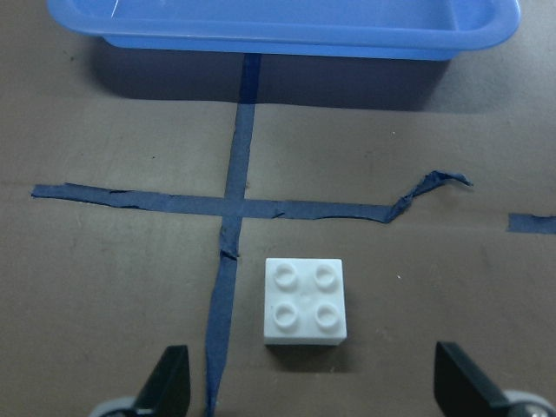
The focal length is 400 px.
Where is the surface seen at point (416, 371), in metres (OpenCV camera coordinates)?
(0.056, 0.067, 0.167)

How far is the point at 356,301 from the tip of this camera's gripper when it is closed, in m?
0.034

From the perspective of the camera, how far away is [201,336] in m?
0.173

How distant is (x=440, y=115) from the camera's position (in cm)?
22.6

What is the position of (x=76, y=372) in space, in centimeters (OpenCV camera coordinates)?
(-8.4, 6.7, 16.6)

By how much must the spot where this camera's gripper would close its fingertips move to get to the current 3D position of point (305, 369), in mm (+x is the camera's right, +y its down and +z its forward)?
(-1, 9, 7)

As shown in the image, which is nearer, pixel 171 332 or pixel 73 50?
pixel 171 332

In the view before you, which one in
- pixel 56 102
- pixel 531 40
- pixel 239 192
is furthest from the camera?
pixel 531 40

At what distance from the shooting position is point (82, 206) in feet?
0.657

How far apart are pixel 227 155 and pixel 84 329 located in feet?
0.348

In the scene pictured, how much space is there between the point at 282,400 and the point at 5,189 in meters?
0.170

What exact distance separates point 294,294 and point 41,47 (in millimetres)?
222

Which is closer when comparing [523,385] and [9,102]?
[523,385]

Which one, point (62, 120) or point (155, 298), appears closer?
point (155, 298)

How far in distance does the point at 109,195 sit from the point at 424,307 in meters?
0.159

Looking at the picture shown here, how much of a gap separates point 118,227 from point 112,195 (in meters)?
0.018

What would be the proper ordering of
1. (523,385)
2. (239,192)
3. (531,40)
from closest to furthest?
(523,385) → (239,192) → (531,40)

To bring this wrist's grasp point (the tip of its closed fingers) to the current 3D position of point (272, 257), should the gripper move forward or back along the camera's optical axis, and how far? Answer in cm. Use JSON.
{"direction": "forward", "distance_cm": 2.9}

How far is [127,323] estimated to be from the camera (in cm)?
17.5

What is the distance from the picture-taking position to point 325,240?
0.632ft

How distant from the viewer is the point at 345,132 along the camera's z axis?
0.221 metres

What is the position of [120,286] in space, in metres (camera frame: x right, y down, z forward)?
(-0.072, 0.035, 0.182)

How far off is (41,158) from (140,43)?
83 millimetres

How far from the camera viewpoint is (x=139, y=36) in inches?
8.23

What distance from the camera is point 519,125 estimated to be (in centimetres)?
22.4

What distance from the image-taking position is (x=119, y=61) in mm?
243

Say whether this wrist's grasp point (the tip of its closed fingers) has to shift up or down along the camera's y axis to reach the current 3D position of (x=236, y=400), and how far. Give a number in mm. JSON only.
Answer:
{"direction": "down", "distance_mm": 19}
